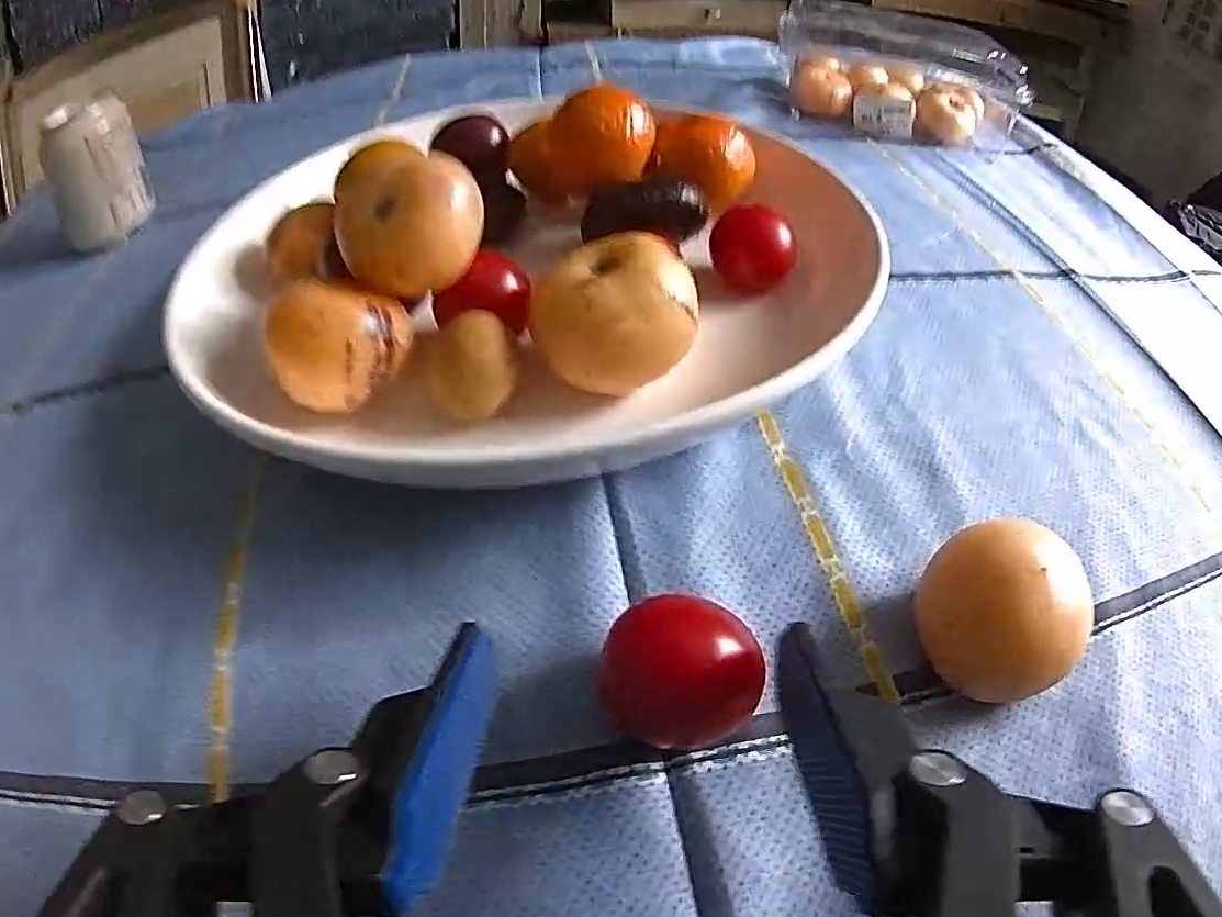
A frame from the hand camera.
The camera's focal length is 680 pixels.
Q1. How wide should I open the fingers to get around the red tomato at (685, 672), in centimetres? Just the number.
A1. 3.1

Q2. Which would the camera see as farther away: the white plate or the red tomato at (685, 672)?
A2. white plate

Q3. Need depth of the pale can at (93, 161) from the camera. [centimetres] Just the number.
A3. 26.0

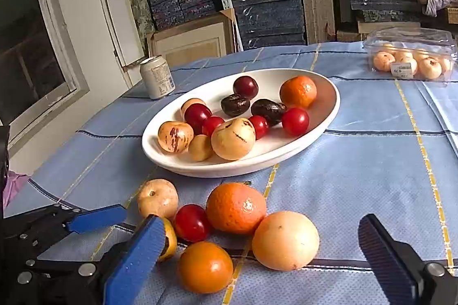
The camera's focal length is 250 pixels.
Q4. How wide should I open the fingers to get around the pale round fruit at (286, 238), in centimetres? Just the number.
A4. 4.6

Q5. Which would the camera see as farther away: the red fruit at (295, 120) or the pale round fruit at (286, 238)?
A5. red fruit

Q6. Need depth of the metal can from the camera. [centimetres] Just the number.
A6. 48.3

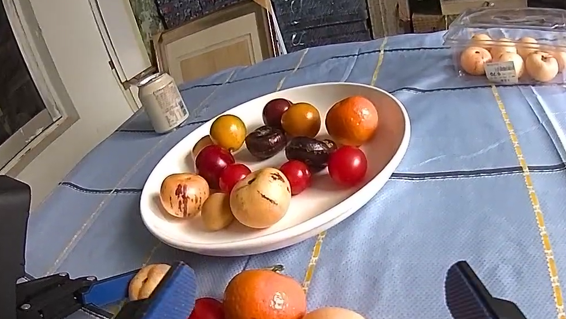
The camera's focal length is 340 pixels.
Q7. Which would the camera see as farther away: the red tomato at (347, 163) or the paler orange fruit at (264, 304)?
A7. red tomato

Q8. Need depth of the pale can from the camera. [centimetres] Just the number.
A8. 48.0

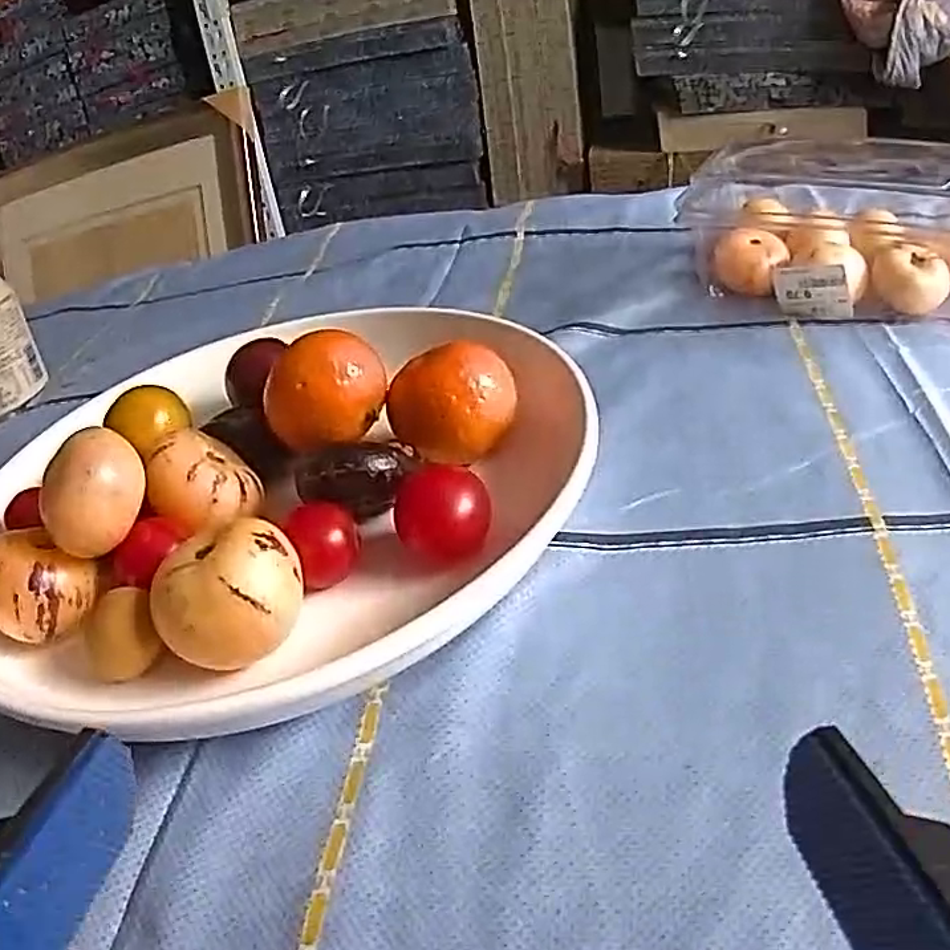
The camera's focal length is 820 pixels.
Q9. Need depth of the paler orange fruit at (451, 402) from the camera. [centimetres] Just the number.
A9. 28.4

